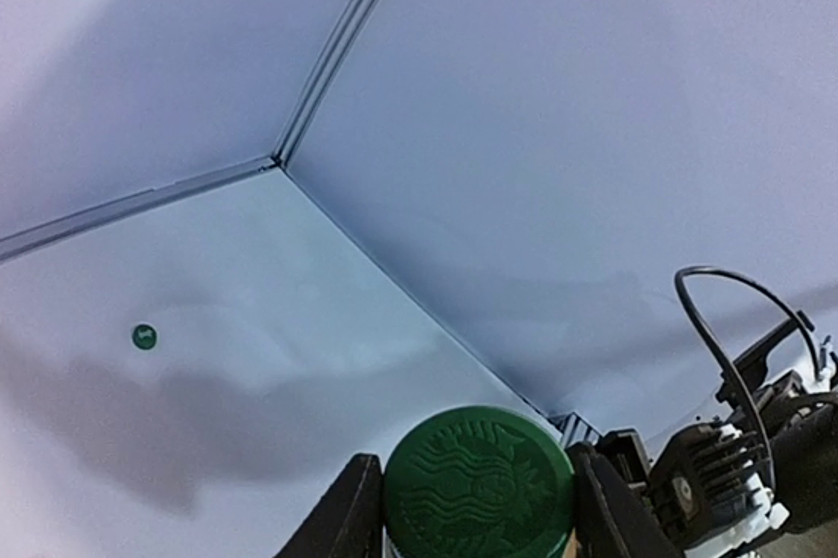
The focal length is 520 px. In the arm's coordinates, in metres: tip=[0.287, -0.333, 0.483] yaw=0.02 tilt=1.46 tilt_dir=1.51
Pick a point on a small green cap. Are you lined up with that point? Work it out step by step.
Small green cap: at (478, 478)
Going straight down, the gripper lands at: (478, 480)
Gap right in the image: about -0.003 m
Gap up in the image: about -0.002 m
Image right, in the arm's axes = (cos(yaw), sin(yaw)) = (cos(0.02), sin(0.02)) = (1.000, 0.020)
Image up, in the arm's axes = (-sin(yaw), cos(yaw)) = (-0.020, 1.000)
Move = gap right * image right + gap up * image up = -0.003 * (1.000, 0.020) + (-0.002) * (-0.020, 1.000) = (-0.003, -0.002) m
New position = tip + move = (0.287, -0.333) + (-0.003, -0.002) = (0.284, -0.335) m
Distance to move = sqrt((-0.003)^2 + (-0.002)^2) = 0.004 m
Lined up (within 0.02 m)? 0.004 < 0.02, so yes
